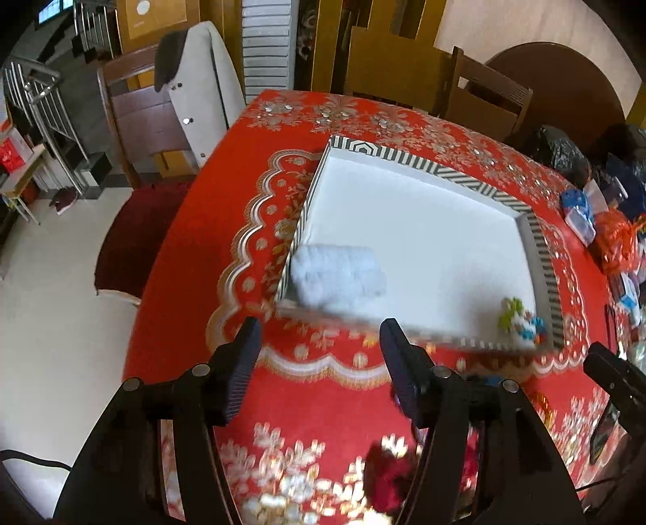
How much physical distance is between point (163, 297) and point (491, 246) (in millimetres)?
383

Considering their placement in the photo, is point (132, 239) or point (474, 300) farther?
point (132, 239)

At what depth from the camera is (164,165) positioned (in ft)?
3.422

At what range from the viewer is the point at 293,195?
27.5 centimetres

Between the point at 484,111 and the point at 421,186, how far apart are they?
28.80 inches

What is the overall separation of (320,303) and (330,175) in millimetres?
181

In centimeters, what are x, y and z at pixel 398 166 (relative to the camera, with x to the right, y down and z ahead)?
(10.3, -12.8, 29.8)

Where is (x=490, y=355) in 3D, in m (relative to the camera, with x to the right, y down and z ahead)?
(0.178, 0.095, 0.202)

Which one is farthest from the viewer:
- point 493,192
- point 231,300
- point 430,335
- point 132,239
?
point 132,239

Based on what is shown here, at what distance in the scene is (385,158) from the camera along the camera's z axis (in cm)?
29.5

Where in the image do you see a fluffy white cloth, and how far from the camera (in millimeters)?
(337, 279), 185 millimeters

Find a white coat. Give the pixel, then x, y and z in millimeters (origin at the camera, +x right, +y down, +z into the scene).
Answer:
(202,93), at (-327, -475, 515)

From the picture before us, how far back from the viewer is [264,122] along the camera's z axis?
353 mm

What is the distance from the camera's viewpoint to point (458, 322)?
21.5 cm

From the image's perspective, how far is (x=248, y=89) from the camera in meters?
0.805

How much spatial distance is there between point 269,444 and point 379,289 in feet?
0.515

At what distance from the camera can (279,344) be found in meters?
0.196

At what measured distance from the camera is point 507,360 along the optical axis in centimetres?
20.0

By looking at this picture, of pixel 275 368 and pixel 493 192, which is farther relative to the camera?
pixel 493 192
